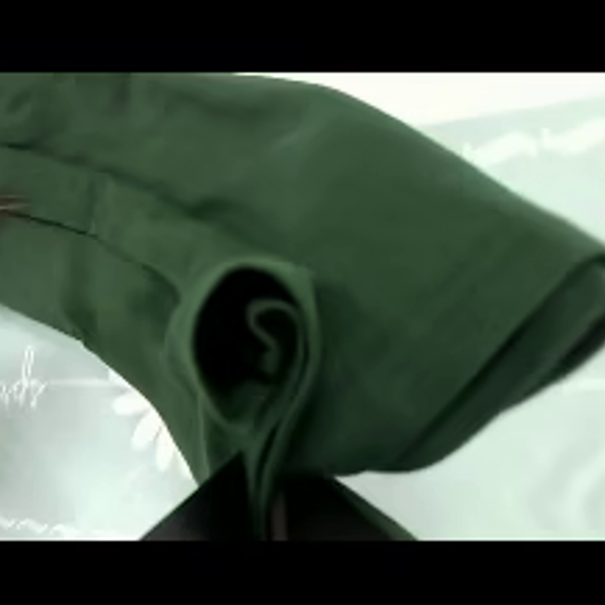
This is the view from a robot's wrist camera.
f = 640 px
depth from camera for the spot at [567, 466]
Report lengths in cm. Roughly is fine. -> The depth is 32 centimetres.
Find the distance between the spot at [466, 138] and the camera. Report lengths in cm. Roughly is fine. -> Maybe 33 centimetres.
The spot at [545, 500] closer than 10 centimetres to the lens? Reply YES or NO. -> NO
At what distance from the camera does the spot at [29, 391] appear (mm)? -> The camera is 469 millimetres from the spot at [29, 391].
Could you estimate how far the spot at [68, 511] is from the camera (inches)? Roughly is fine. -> 18 inches, roughly.
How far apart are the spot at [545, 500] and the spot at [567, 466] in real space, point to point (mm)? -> I'd say 21 millimetres.
